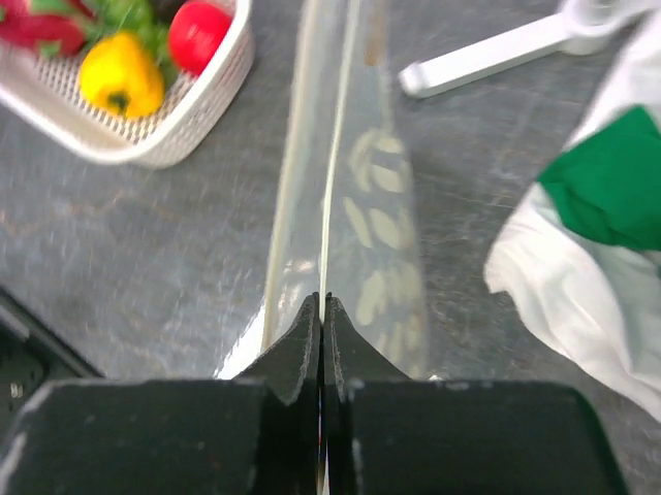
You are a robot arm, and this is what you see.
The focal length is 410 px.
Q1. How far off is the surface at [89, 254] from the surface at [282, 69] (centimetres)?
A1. Around 30.6 centimetres.

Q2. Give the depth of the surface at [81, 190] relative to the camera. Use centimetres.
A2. Looks like 47.8 centimetres.

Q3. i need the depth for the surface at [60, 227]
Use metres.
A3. Estimated at 0.474 metres.

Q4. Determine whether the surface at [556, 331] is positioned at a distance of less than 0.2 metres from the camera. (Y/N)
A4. N

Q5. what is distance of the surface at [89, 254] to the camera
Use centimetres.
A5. I'd estimate 46.1 centimetres.

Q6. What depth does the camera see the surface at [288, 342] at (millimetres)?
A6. About 98 millimetres from the camera.

